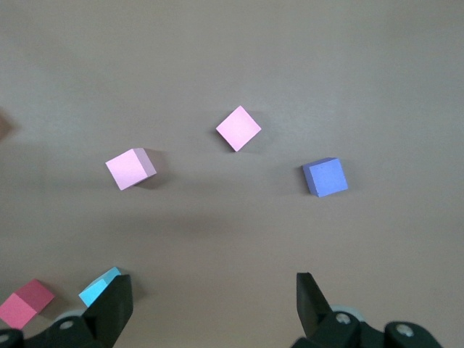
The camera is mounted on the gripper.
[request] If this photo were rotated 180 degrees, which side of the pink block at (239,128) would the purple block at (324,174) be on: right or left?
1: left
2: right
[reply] 1
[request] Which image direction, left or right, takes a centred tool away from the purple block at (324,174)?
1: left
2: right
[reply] 1
